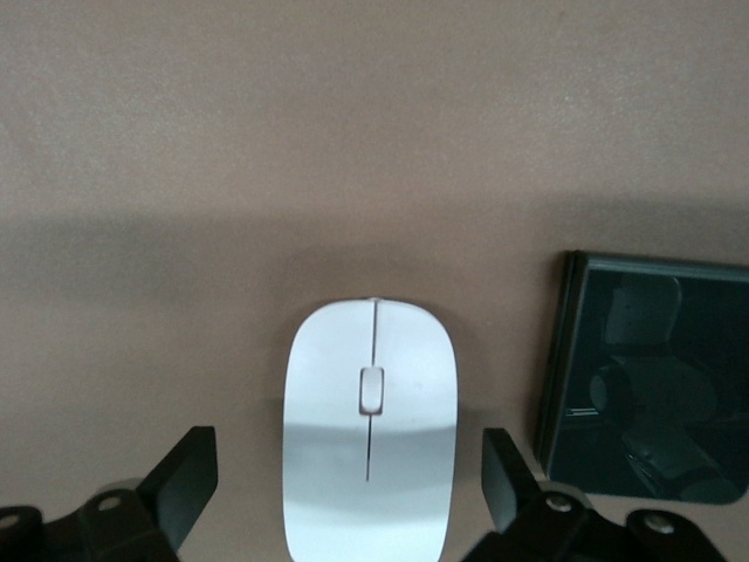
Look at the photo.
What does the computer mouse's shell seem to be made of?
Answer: Smooth plastic
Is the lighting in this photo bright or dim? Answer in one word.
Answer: Dim
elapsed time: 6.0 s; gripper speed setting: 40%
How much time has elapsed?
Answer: 6.0 s
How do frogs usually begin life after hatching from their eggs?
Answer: Most frogs begin life as tadpoles that swim in water.
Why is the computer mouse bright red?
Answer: The computer mouse is white, not red.
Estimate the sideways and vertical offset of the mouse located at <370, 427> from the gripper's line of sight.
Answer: right: 8 millimetres, up: 19 millimetres
